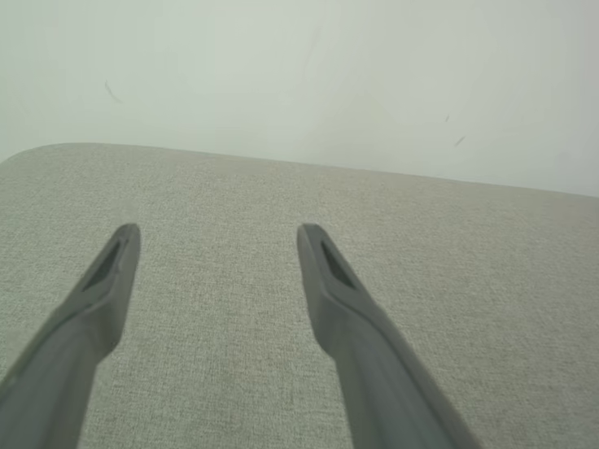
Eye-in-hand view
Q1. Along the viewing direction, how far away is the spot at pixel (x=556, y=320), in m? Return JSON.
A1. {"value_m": 0.304}

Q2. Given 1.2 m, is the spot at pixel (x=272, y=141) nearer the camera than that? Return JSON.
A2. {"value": true}

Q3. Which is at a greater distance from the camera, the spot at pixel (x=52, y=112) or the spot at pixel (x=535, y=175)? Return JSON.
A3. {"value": "spot at pixel (x=535, y=175)"}

